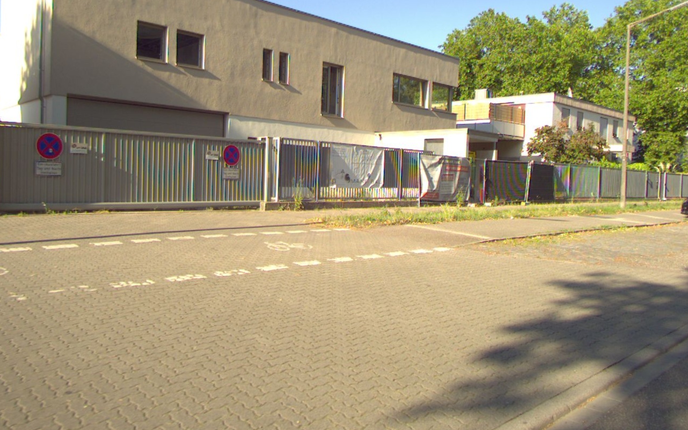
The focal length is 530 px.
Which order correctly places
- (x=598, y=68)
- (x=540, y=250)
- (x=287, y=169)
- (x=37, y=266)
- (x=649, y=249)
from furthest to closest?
1. (x=598, y=68)
2. (x=287, y=169)
3. (x=649, y=249)
4. (x=540, y=250)
5. (x=37, y=266)

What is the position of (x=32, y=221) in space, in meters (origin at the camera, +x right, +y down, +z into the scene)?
(-6.07, 0.14, 9.80)

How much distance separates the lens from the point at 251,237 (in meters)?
9.82

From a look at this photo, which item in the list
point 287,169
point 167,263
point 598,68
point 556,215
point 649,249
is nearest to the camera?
point 167,263

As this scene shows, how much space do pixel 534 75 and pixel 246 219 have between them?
49.3 m

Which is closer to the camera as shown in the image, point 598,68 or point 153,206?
point 153,206

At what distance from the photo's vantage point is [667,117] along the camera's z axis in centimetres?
5473

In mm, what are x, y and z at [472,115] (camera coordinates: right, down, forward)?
(8999, -6843, 38742)

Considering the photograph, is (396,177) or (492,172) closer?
(396,177)

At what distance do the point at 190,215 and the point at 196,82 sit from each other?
8.02 metres

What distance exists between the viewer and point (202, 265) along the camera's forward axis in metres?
7.21

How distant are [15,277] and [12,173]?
6452 millimetres

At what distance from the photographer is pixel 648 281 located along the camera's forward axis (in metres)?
8.54

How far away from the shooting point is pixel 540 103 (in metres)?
40.6

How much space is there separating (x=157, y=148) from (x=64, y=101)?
15.4 feet

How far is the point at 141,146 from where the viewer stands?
514 inches

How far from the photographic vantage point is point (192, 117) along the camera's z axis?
1909 cm

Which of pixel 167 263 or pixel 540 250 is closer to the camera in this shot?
pixel 167 263

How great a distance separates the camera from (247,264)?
7449 mm

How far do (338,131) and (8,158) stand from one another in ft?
50.2

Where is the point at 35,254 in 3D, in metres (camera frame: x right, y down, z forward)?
(-4.34, 0.54, 7.09)

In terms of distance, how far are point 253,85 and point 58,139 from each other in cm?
1004

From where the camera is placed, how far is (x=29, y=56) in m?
16.7
